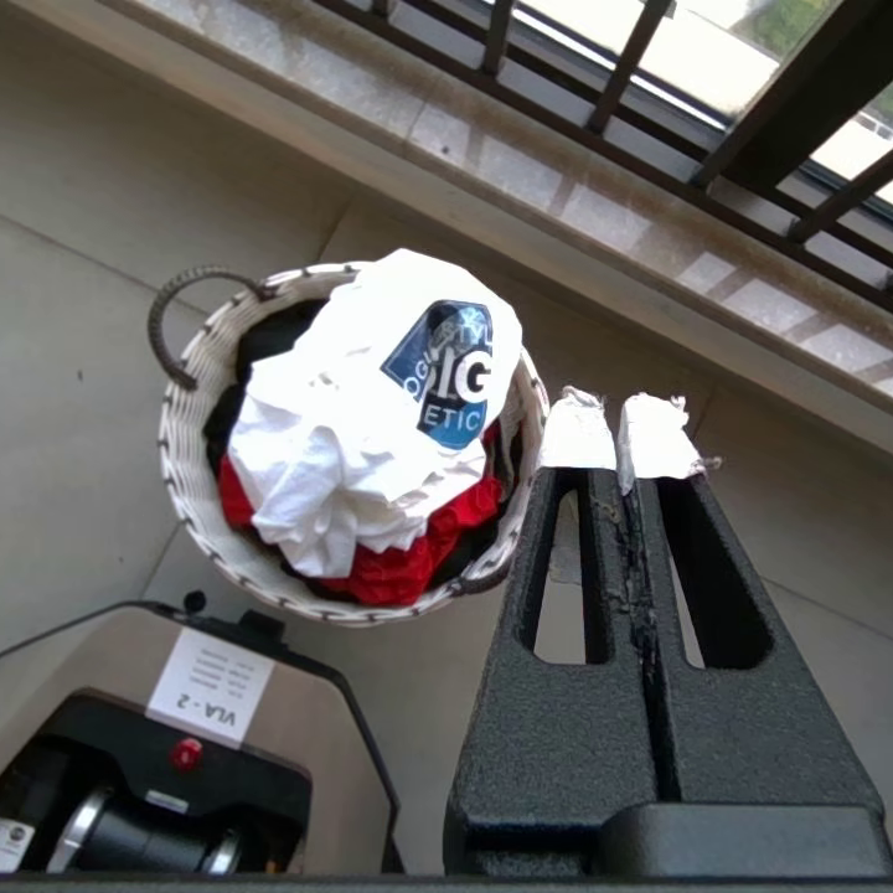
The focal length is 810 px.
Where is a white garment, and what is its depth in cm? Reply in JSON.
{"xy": [372, 404], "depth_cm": 70.1}
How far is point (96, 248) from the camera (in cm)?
114.0
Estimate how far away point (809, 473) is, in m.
1.306
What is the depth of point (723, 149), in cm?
83.2
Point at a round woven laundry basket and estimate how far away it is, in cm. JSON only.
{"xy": [201, 373], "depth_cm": 83.1}
